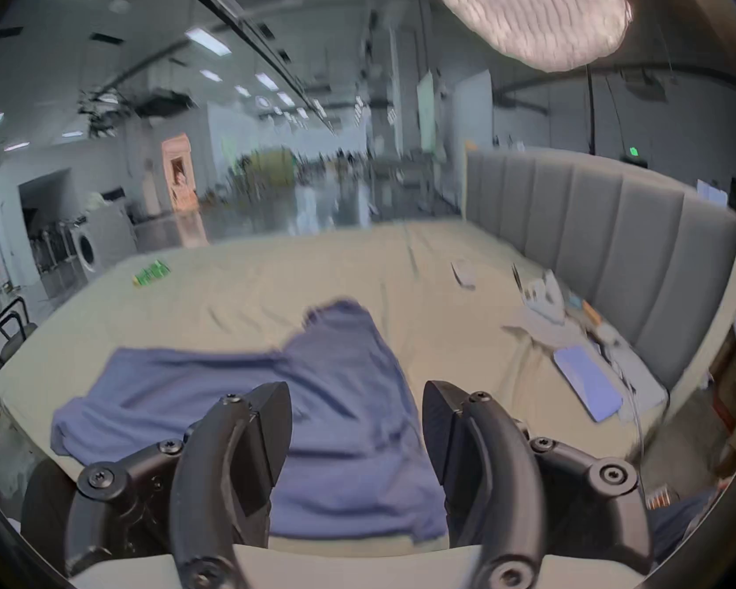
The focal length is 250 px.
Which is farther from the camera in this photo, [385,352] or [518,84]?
[518,84]

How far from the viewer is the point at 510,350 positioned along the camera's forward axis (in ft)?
1.369

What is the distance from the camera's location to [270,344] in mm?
465

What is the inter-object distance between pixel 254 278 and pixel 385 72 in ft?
25.492

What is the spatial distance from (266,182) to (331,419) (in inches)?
252.14

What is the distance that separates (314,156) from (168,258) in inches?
257.77

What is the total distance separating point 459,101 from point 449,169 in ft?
3.744

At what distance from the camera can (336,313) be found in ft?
1.716

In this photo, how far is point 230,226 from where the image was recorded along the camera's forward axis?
11.479ft

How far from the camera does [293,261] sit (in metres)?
0.804

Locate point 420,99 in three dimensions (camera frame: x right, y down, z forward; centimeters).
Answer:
(97.6, -345.1, 350.1)

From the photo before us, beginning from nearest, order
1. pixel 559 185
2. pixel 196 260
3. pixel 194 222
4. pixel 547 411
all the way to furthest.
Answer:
pixel 547 411 → pixel 559 185 → pixel 196 260 → pixel 194 222

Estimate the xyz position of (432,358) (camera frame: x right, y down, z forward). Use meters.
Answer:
(0.113, 0.113, 0.424)

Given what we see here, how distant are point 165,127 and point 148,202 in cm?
231.1

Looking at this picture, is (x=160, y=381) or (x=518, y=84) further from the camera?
(x=518, y=84)

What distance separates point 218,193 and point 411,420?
731.4 cm

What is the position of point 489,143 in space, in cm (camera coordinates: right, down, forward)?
(134.1, -161.2, 218.0)

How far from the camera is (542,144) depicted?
578.6 cm

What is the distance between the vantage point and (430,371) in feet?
1.311

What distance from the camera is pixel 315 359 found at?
1.410ft

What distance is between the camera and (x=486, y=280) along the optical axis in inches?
25.04

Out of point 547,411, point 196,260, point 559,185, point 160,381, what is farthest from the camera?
point 196,260

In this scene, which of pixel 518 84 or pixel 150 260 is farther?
pixel 518 84
